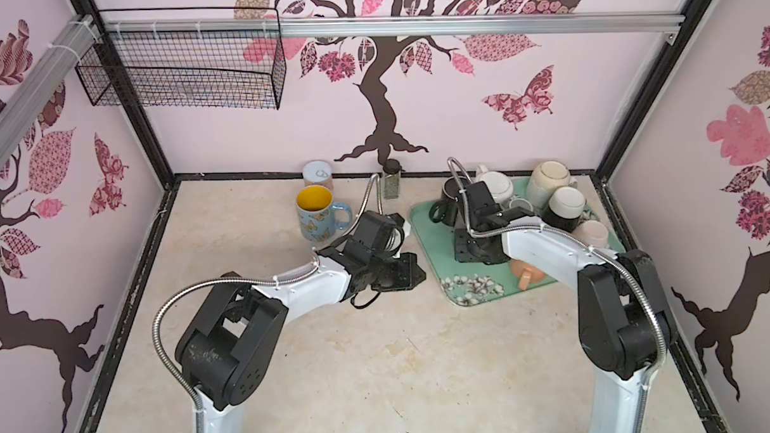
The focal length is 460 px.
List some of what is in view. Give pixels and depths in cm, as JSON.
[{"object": "white pink tape roll", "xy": [316, 172], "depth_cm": 115.9}, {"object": "glass spice jar black lid", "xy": [391, 168], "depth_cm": 112.9}, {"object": "cream beige mug", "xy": [547, 175], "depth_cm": 110.6}]
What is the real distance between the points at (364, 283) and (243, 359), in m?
0.280
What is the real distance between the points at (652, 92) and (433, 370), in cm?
80.2
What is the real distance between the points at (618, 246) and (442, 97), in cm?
54.5
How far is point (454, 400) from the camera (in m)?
0.864
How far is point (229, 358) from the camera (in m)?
0.510
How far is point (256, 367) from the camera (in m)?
0.528
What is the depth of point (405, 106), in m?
1.140
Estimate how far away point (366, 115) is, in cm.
113.7
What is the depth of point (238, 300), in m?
0.561
